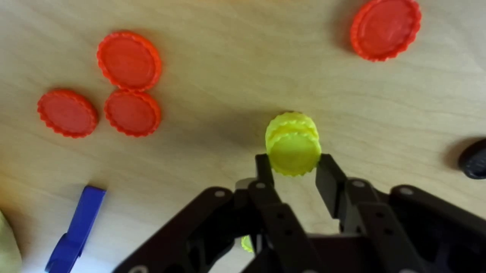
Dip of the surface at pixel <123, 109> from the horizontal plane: 0 degrees
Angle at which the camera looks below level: 53 degrees
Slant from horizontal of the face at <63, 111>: 1 degree
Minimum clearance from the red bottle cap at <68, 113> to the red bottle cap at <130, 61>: 22 millimeters
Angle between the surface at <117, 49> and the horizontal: 1 degree
